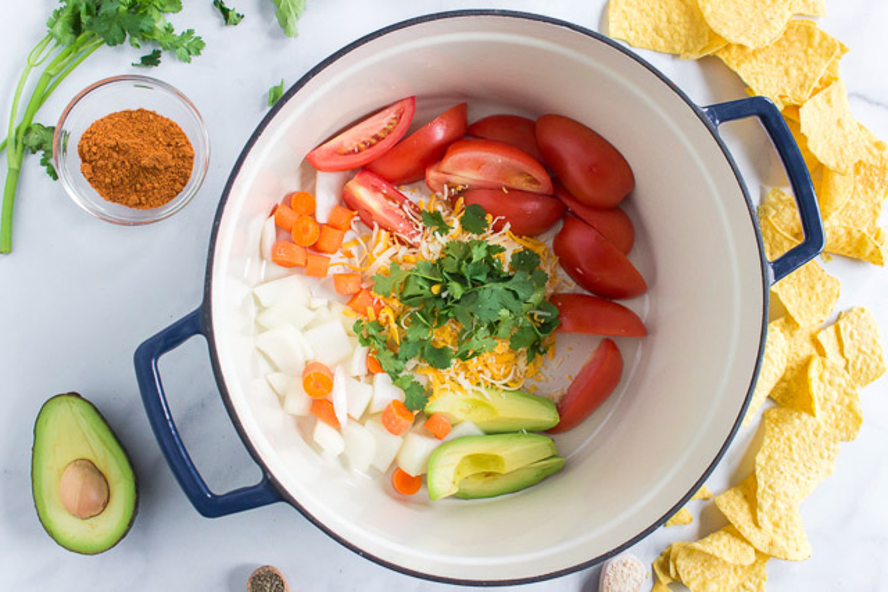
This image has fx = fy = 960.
Please report the distance between the lens and the spot at column 319, row 343. I need it in mm.
The distance between the camera and the spot at column 319, row 343 comes out to 532 mm.

Camera-to-small glass bowl at column 115, row 103 range, in mm?
The range from the camera to the small glass bowl at column 115, row 103 is 555 mm.

What's the camera depth reading for the cilantro bunch at column 461, row 302, in mm?
In camera coordinates, the cilantro bunch at column 461, row 302 has a depth of 524 mm.

At what distance from the camera does the red tomato wedge at column 496, row 167 appear, in mm?
Seen from the camera, the red tomato wedge at column 496, row 167 lies at a depth of 539 mm.

